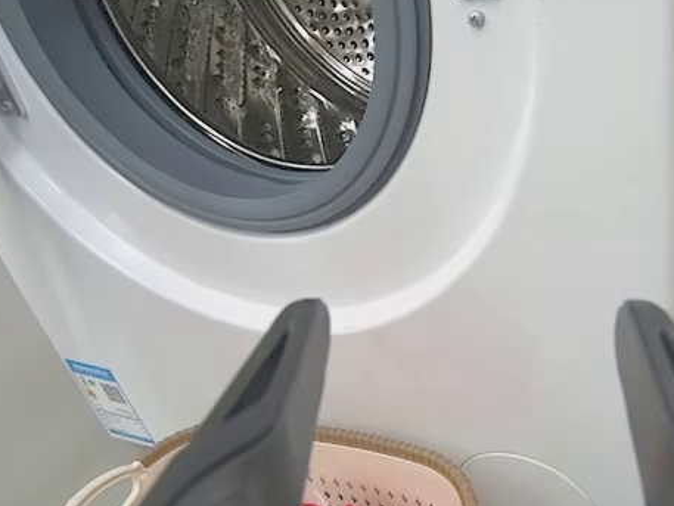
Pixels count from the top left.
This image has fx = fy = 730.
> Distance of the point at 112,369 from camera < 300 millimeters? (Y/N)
N
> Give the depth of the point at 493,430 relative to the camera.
50.0 centimeters
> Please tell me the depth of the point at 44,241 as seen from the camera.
65.4 centimeters
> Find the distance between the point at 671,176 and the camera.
33.8 centimeters
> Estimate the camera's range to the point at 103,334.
69.1 centimeters
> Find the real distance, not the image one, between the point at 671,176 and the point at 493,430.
23.6 centimeters
